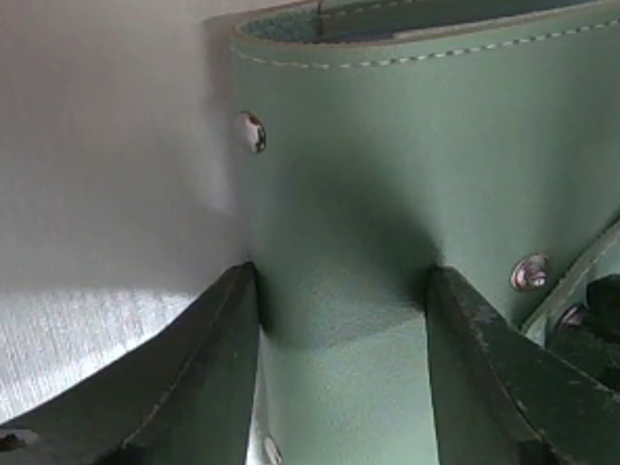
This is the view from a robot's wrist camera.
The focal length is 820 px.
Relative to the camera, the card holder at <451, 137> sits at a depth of 14 centimetres.
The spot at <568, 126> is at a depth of 14 centimetres.
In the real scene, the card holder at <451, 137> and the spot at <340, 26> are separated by 3 centimetres, point to point.
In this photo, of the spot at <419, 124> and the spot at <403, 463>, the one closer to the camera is the spot at <419, 124>.
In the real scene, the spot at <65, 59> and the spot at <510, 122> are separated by 7 centimetres, point to point.
